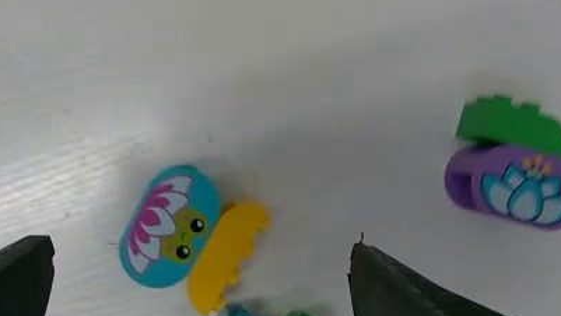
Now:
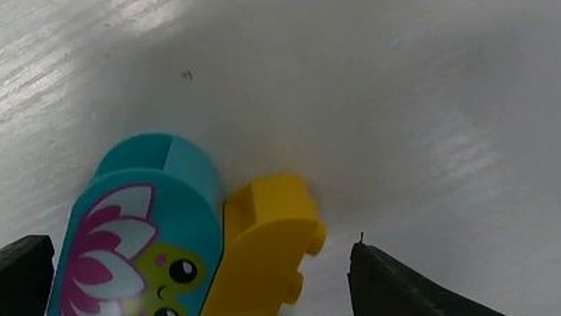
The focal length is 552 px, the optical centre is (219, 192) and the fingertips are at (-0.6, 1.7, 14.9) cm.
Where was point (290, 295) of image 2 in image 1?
[247, 253]
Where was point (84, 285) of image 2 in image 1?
[145, 226]
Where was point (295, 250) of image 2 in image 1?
[254, 225]
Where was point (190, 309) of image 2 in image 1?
[196, 248]
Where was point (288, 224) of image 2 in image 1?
[252, 210]
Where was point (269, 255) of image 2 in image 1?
[241, 225]
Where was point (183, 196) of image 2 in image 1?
[206, 185]
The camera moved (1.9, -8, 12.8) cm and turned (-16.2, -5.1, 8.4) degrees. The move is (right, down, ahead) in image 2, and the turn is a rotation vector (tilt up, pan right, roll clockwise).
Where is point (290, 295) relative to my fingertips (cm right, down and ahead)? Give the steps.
Same point in image 1: (247, 253)
Lens distortion: small
Without the rotation = (247, 253) rotated by (16.2, 5.1, -8.4) degrees = (294, 87)
Parallax in y = 87 - 295 = -208 px
Pixels from centre = 87 - 192 = -105 px
Depth = (focal length * move down - pixels from centre * move ahead) / parallax = (552 * (-8) - (-105) * 12.8) / (-208) = (-4416 - (-1344)) / (-208) = -3072 / (-208) = 14.8 cm
Right of the camera = (x - centre x) * depth / focal length = (290 - 219) * 14.8 / 552 = 1.9 cm
Down from the camera = (y - centre y) * depth / focal length = (295 - 192) * 14.8 / 552 = 2.8 cm
Offset = (right, down, depth) - fingertips = (1.9, 2.8, 14.8) - (-0.6, 1.7, 14.9) = (2.5, 1.1, -0.1) cm
Between the fingers? maybe
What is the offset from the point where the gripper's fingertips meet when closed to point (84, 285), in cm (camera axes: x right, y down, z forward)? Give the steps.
Same point in image 1: (145, 226)
Lens distortion: small
Without the rotation = (145, 226) rotated by (16.2, 5.1, -8.4) degrees = (188, 76)
Parallax in y = 76 - 285 = -209 px
Pixels from centre = 76 - 192 = -116 px
Depth = (focal length * move down - pixels from centre * move ahead) / parallax = (552 * (-8) - (-116) * 12.8) / (-209) = (-4416 - (-1484.8)) / (-209) = -2931.2 / (-209) = 14.0 cm
Right of the camera = (x - centre x) * depth / focal length = (84 - 219) * 14.0 / 552 = -3.4 cm
Down from the camera = (y - centre y) * depth / focal length = (285 - 192) * 14.0 / 552 = 2.4 cm
Offset = (right, down, depth) - fingertips = (-3.4, 2.4, 14.0) - (-0.6, 1.7, 14.9) = (-2.8, 0.7, -0.9) cm
Between the fingers? maybe
